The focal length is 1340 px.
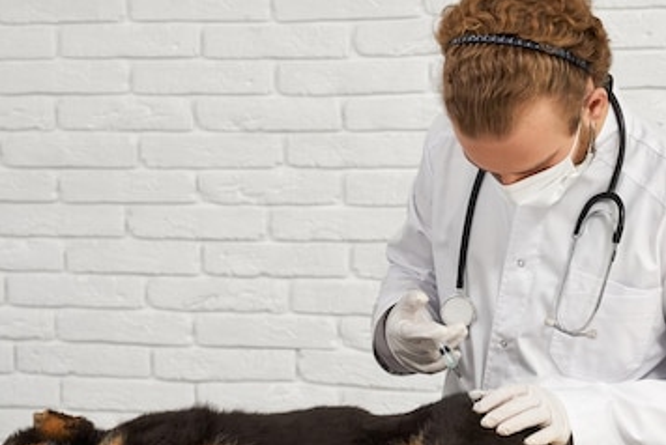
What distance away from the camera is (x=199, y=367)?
3.64m

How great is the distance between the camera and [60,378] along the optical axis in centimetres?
373

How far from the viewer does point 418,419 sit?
2.00m

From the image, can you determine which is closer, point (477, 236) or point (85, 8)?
point (477, 236)

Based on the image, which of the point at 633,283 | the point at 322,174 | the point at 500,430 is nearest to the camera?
the point at 500,430

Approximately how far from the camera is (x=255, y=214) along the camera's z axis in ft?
11.8

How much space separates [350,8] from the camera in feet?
11.5

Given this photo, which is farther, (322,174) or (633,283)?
(322,174)

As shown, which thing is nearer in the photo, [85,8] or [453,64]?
[453,64]

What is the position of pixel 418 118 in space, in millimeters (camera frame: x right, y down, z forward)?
(220, -268, 3477)

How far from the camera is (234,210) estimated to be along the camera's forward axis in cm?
361

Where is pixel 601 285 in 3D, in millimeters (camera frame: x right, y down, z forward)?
(444, 104, 2230)

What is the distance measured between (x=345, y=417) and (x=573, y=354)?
45 centimetres

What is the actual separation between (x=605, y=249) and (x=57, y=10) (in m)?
1.99

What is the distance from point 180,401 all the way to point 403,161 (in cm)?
90

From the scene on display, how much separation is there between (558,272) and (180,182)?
1.58 m

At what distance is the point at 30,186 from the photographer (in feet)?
12.2

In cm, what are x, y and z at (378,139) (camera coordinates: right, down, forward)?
(12, -22, 351)

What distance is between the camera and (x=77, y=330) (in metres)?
3.71

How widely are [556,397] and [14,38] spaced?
2259mm

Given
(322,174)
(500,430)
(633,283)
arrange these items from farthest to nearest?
(322,174)
(633,283)
(500,430)

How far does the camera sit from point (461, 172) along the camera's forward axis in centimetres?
245

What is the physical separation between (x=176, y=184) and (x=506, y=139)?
178 cm
